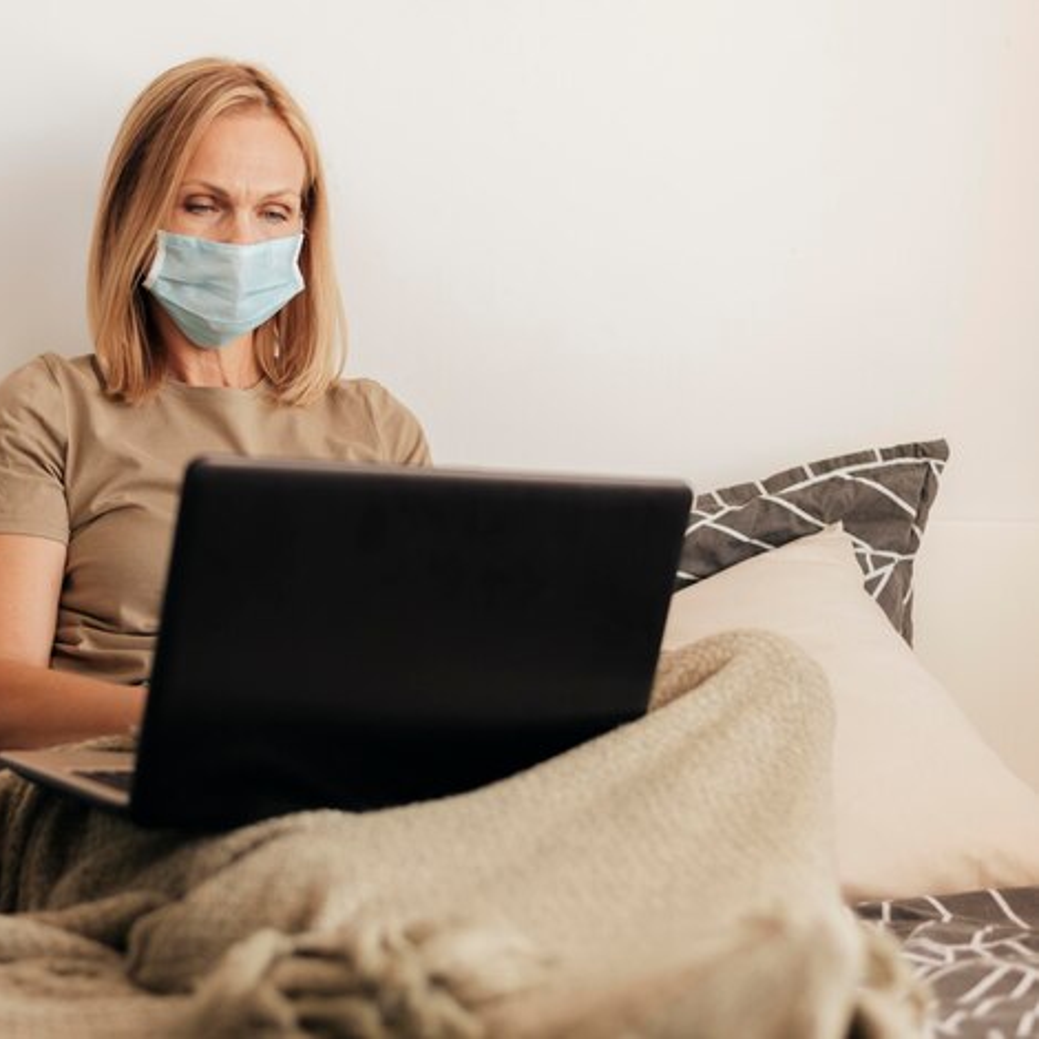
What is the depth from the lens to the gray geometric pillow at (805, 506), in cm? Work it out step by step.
Edges: (685, 536), (922, 536)
True size across the view ~ 26.2 cm
Apparent size = 922 - 685 = 237 px
Focal length ~ 1890 px
Depth = focal length * true size / apparent size = 1890 * 26.2 / 237 = 208.9 cm
